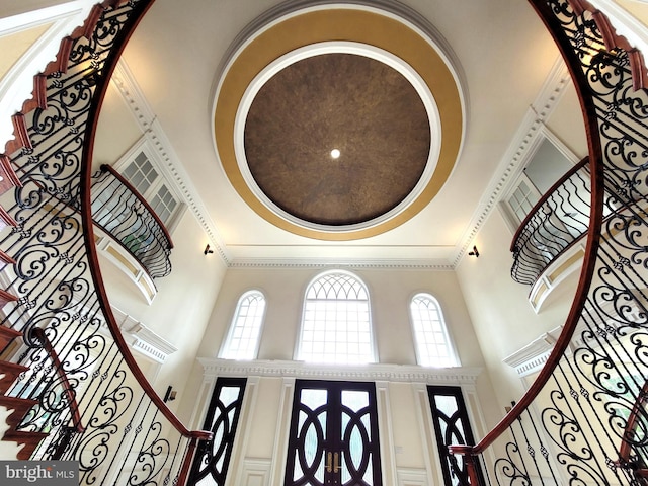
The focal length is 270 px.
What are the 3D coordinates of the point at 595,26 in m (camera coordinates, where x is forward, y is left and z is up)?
(1.84, -1.82, 1.45)

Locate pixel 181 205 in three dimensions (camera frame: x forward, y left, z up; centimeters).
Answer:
(488, 253, 68)

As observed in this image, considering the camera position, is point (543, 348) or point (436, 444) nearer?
point (543, 348)

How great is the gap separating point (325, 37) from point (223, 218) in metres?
3.63

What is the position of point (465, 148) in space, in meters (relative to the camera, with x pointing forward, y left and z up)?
(4.26, -2.19, 1.47)

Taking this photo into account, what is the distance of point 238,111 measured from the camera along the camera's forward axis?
13.1 feet

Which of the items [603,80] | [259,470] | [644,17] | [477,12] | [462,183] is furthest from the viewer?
[462,183]

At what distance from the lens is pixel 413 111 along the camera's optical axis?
13.5 ft

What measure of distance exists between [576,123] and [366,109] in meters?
2.56

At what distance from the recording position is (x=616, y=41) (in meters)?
1.61

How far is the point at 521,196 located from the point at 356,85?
3010 millimetres

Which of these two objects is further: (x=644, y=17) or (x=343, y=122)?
(x=343, y=122)

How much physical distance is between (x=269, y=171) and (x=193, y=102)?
1508mm

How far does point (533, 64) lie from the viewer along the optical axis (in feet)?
10.8

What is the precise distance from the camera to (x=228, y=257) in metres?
6.52

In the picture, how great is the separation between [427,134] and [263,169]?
277cm

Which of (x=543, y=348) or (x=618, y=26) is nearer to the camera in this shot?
(x=618, y=26)

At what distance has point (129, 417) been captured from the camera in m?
3.63

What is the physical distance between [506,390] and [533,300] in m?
1.61

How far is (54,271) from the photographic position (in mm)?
2805

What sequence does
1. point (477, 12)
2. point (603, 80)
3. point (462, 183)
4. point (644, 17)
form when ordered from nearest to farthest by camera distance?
point (644, 17) < point (603, 80) < point (477, 12) < point (462, 183)

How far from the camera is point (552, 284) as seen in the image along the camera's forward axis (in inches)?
127

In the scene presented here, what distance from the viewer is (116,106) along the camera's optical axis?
3.46 metres
